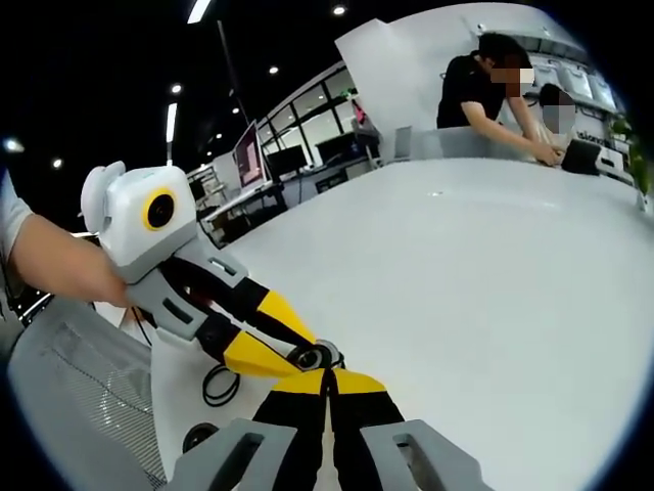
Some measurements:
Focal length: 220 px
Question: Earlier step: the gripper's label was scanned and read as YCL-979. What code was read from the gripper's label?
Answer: YCL-979

Question: Is the point at (478,215) nearer to the camera than the point at (422,295), or the other way round?
Answer: the point at (422,295)

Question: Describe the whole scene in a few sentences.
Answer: A wide fisheye view shows a large white table in an office-like room with a dark ceiling and bright lights. On the left, an arm reaches in beside a white and grey gripper with yellow-tipped black fingers, which meets another gripper at the bottom near a small dark round object. In the background there are desks with monitors on the left and two people with blurred faces at the far side of the table on the right.

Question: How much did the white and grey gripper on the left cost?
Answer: The photo can't show what the gripper cost.

Question: Depth reading at the point at (390,272), in cm?
Answer: around 21.3 cm

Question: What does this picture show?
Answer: It shows two grippers with yellow-tipped black fingers meeting over a white table in an office, with two people in the background.

Question: How far away from the viewer does the point seen at (312,357) sit, in cm?
Answer: around 13.1 cm

